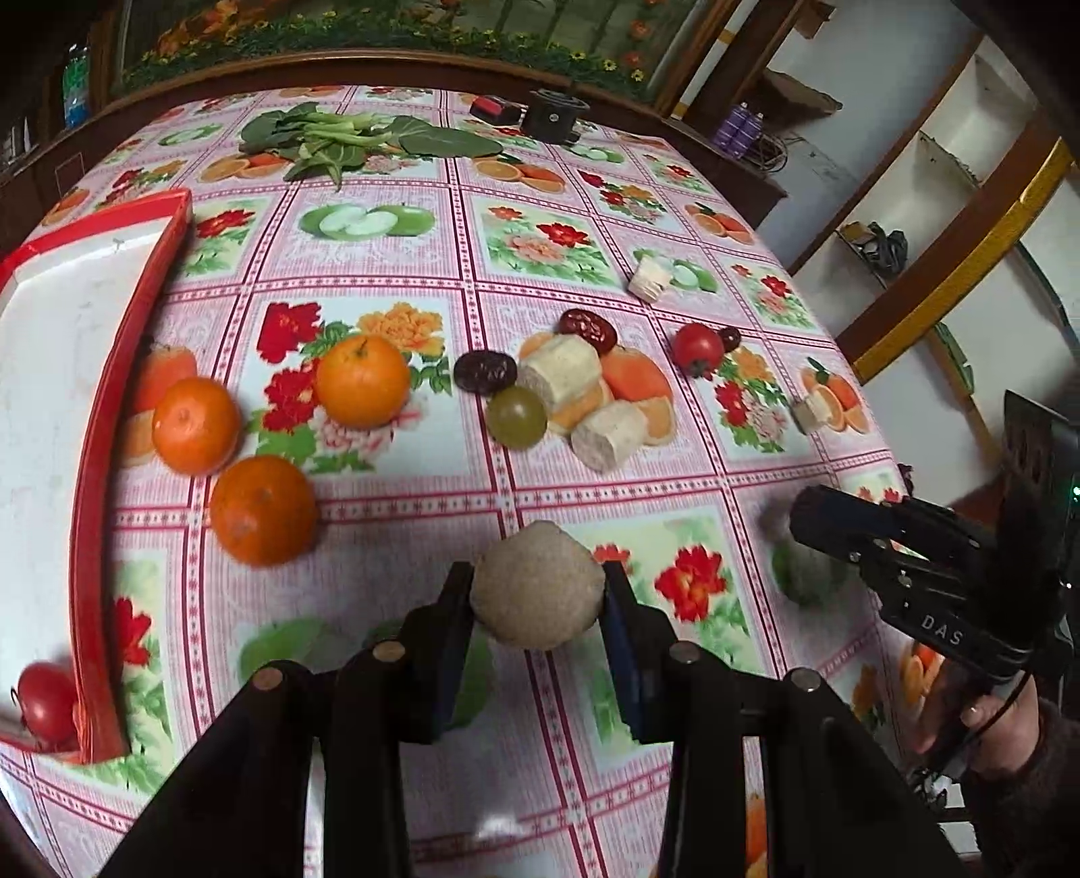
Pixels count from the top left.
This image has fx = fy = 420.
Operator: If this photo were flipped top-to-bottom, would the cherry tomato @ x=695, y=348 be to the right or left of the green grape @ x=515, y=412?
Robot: Right
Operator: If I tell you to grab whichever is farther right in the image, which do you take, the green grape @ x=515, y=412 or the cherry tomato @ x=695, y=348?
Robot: The cherry tomato
